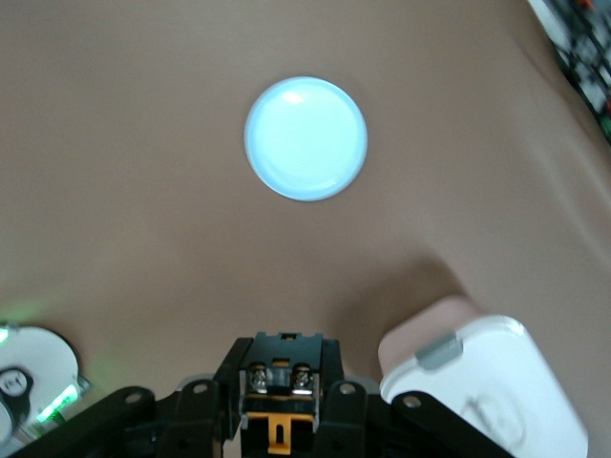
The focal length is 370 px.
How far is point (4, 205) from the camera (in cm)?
60.9
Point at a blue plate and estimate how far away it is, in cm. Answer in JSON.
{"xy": [306, 129], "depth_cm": 58.6}
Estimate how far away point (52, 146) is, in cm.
58.7
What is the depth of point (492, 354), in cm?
52.4
